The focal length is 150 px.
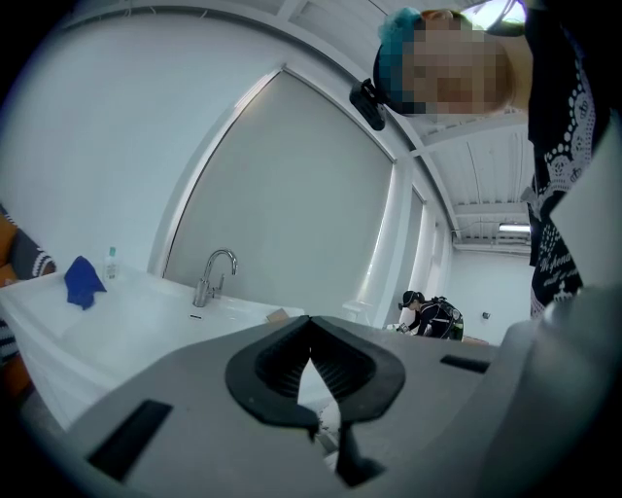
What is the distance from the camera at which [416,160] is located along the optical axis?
61.78 inches

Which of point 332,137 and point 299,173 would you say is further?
point 332,137

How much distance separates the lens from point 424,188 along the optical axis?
1799 mm

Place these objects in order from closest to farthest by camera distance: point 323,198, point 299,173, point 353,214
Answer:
point 299,173 → point 323,198 → point 353,214

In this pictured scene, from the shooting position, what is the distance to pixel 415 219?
1913mm

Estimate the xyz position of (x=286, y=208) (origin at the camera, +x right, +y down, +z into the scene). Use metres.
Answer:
(-0.143, -0.247, 0.915)

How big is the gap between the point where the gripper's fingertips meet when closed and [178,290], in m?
0.67

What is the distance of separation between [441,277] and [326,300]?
2.71m

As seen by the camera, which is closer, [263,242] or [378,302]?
[263,242]

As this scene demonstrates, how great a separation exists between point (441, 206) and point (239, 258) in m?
3.36

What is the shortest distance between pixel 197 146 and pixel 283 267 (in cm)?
81.5

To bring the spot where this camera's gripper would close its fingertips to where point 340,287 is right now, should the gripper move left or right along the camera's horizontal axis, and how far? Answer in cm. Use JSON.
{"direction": "right", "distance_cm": 26.4}

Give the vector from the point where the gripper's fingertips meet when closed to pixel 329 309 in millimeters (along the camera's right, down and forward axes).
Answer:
(170, 472, 1047)

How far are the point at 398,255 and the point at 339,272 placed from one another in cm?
70.5

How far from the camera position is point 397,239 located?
1331 millimetres

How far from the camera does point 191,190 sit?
0.63m

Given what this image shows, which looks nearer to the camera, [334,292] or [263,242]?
[263,242]

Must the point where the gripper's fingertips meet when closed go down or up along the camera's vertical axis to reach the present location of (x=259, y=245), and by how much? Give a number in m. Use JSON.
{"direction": "up", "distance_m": 0.061}

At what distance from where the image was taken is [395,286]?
135.3cm

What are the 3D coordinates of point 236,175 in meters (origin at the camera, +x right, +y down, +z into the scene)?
(-0.415, -0.413, 0.747)

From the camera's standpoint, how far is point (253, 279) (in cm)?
83.1

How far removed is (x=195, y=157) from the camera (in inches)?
21.10

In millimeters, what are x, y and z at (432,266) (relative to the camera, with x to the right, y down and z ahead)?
(2345, 360, 2258)

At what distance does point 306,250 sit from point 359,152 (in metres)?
1.11

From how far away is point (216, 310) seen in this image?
0.52 meters

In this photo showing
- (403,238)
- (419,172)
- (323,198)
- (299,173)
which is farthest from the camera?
(419,172)

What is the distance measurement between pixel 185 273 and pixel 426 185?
112.00 inches
